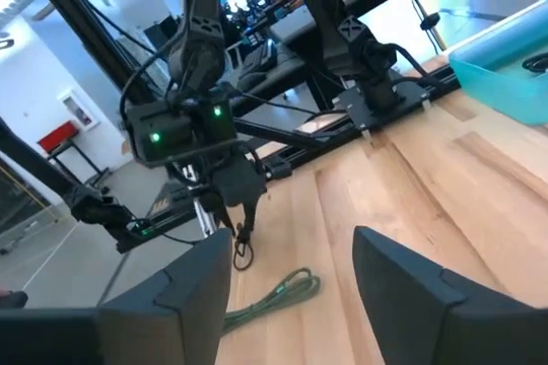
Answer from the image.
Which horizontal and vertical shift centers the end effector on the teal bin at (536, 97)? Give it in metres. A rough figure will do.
Right by 0.30 metres, up by 0.02 metres.

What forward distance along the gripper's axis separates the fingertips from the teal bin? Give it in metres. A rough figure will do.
0.28 metres.

